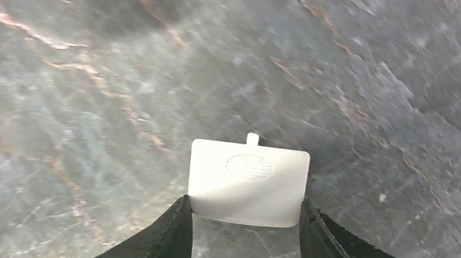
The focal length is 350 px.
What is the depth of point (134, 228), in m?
0.17
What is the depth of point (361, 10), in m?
0.15
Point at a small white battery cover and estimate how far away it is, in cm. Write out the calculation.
Location: (247, 176)
Edges: (189, 171), (305, 186)
Apparent size = sqrt((305 - 189)**2 + (186 - 171)**2) = 117 px
Actual size ~ 4.9 cm
Depth = focal length * actual size / apparent size = 350 * 4.9 / 117 = 14.7 cm
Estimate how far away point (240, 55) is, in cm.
15.1
